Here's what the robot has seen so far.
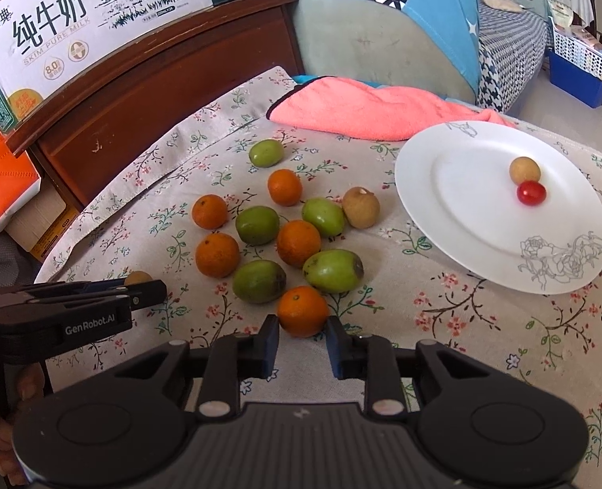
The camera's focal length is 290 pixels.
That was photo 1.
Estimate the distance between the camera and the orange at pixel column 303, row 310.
approximately 14.5 cm
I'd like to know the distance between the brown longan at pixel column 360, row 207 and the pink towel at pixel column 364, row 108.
approximately 16.1 cm
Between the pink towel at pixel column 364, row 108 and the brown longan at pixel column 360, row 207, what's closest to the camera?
the brown longan
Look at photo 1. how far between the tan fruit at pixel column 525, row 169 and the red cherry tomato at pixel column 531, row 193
approximately 2.3 cm
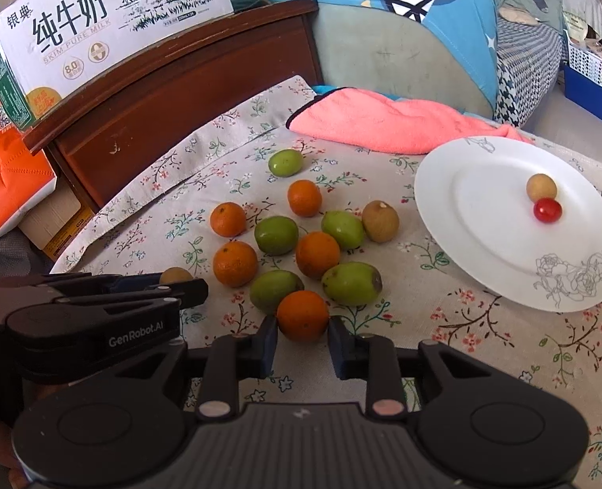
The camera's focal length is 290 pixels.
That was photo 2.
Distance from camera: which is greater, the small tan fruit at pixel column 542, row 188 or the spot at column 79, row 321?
the small tan fruit at pixel column 542, row 188
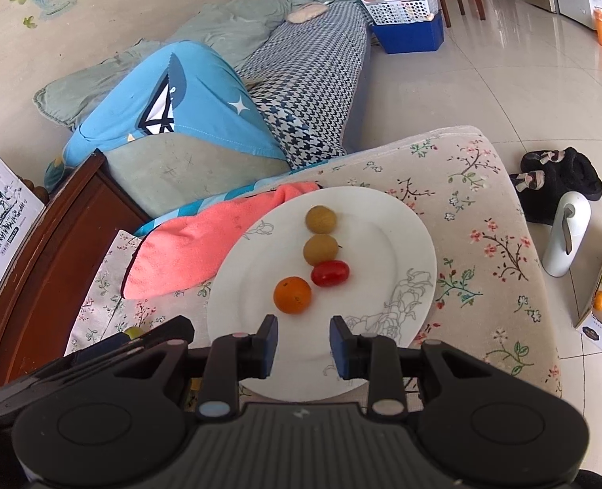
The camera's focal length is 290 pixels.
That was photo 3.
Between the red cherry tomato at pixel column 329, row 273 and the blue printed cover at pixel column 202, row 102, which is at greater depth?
the blue printed cover
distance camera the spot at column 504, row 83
approximately 83.7 cm
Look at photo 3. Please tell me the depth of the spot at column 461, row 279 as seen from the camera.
approximately 19.9 cm
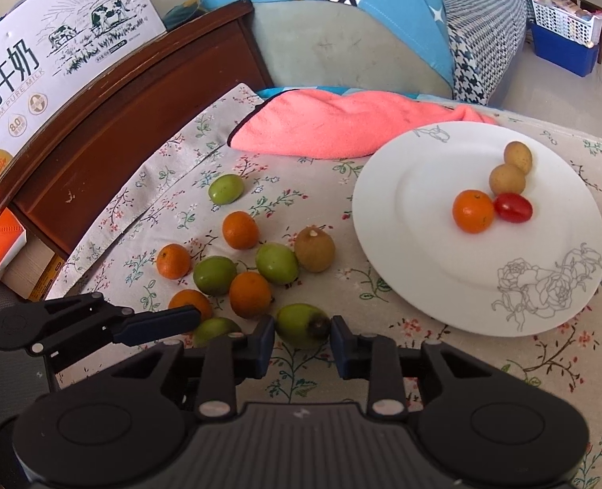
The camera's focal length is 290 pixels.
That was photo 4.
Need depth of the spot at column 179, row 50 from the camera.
approximately 33.8 cm
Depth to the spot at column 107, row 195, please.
approximately 34.9 cm
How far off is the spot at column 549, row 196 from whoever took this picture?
approximately 17.5 cm
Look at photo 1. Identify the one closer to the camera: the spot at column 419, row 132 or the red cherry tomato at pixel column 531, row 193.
the red cherry tomato at pixel column 531, row 193
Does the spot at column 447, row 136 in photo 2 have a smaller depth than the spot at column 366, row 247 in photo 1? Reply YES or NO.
NO
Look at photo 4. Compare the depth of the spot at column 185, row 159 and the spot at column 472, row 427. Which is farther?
the spot at column 185, row 159
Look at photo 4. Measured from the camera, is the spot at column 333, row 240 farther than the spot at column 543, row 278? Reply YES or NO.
YES
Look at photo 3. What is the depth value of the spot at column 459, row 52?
approximately 113.7 cm
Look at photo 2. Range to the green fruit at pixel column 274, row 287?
approximately 18.5 cm
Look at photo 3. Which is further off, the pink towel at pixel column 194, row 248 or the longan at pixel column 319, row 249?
the pink towel
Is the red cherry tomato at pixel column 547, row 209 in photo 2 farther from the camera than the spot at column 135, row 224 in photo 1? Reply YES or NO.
NO
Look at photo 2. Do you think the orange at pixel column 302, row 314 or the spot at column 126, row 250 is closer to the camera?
the orange at pixel column 302, row 314
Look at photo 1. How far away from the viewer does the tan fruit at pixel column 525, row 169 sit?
approximately 18.9 cm
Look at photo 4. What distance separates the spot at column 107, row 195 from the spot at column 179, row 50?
approximately 23.6 cm
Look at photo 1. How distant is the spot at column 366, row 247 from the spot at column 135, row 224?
approximately 25.7 cm
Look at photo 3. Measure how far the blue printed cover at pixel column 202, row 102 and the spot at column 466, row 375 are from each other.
approximately 39.1 cm
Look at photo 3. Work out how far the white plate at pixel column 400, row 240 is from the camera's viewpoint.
approximately 23.3 cm
